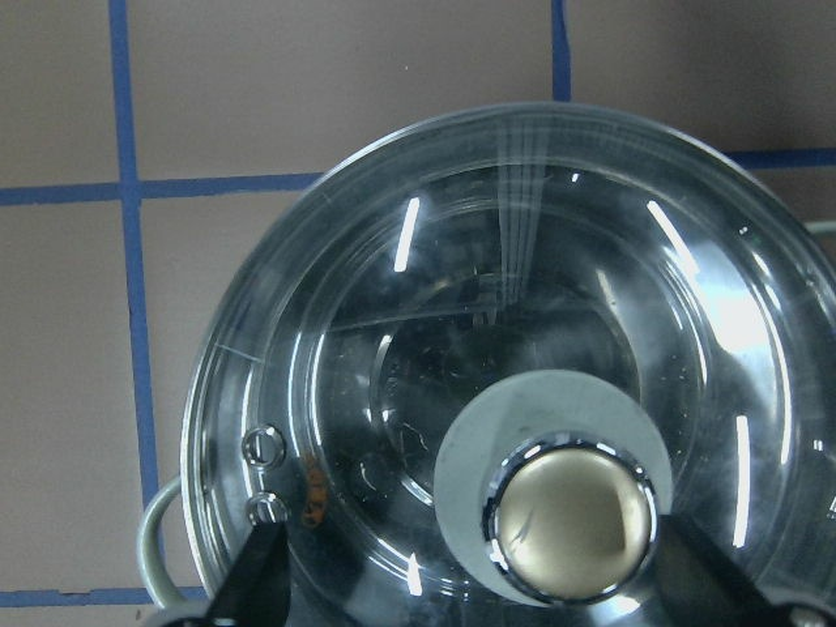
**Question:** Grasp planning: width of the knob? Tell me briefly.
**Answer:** Looks like 3.7 cm.

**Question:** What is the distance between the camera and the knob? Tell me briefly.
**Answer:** About 14.5 cm.

